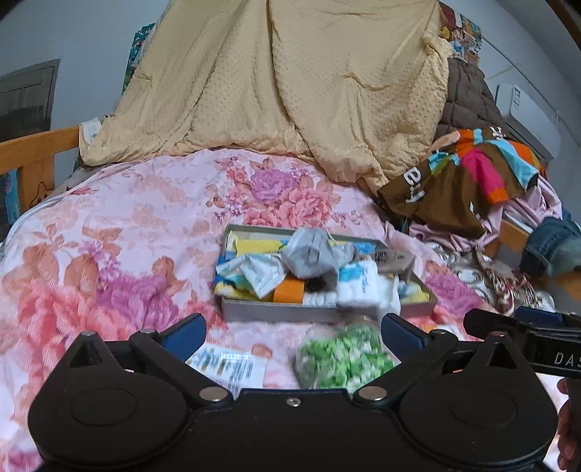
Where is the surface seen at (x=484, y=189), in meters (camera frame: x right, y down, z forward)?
(0.493, -0.160, 0.565)

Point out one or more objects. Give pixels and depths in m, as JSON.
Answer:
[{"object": "pink floral bed", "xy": [109, 232], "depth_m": 0.313}, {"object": "shallow grey metal tray", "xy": [276, 311], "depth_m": 0.351}]

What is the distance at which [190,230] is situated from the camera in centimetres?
47.4

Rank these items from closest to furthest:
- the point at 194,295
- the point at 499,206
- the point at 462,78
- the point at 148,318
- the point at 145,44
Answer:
1. the point at 148,318
2. the point at 194,295
3. the point at 499,206
4. the point at 462,78
5. the point at 145,44

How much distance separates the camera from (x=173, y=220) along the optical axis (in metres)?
0.460

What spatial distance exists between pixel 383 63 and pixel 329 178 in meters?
0.645

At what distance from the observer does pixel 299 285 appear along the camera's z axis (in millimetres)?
377

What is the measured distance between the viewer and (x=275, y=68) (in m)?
0.837

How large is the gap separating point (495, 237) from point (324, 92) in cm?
78.0

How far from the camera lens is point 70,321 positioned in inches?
7.25

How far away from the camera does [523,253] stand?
435 millimetres

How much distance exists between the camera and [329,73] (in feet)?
2.981

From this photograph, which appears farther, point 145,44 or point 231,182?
point 145,44

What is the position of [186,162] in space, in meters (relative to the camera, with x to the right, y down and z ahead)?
(-0.287, -0.236, 0.657)

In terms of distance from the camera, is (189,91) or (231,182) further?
(189,91)

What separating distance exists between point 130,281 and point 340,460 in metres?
0.329

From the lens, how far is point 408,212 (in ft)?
2.334

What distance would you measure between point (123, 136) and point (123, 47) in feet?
2.391
